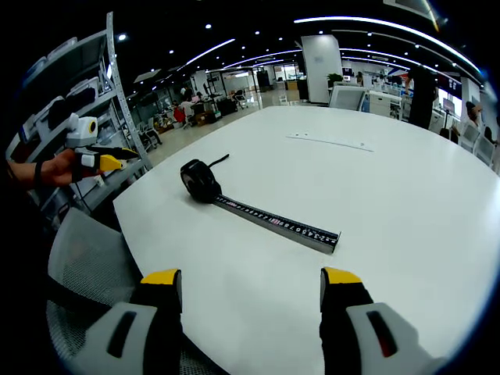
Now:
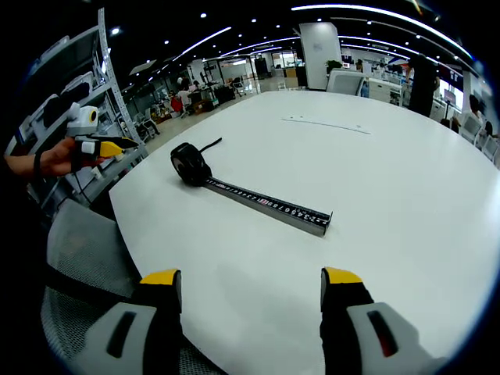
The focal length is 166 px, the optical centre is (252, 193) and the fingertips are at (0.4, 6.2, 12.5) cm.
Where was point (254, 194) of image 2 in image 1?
[265, 214]
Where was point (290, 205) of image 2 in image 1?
[300, 225]
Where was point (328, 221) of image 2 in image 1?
[337, 240]
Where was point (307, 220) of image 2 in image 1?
[317, 239]
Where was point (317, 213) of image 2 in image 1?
[326, 233]
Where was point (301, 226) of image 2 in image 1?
[311, 244]
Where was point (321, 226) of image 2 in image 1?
[330, 245]
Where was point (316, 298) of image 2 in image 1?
[316, 300]
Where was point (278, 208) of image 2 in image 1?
[289, 227]
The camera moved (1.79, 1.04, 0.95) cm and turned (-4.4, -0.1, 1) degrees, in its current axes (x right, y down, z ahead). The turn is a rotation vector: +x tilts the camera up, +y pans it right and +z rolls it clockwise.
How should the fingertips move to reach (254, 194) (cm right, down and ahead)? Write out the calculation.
Same point in image 1: (265, 214)
Lens distortion: too large to triangulate
Depth ≈ 26.5 cm
Right of the camera ≈ 0.2 cm
Down from the camera ≈ 0.3 cm
From the fingertips = (right, down, depth) - fingertips = (0.2, 0.3, 26.5) - (0.4, 6.2, 12.5) = (-0.2, -5.9, 14.0) cm
Between the fingers? no
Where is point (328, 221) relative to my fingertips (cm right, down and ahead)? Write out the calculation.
Same point in image 1: (337, 240)
Lens distortion: too large to triangulate
Depth ≈ 19.4 cm
Right of the camera ≈ 9.7 cm
Down from the camera ≈ 3.6 cm
From the fingertips = (right, down, depth) - fingertips = (9.7, 3.6, 19.4) - (0.4, 6.2, 12.5) = (9.3, -2.6, 6.9) cm
Between the fingers? no
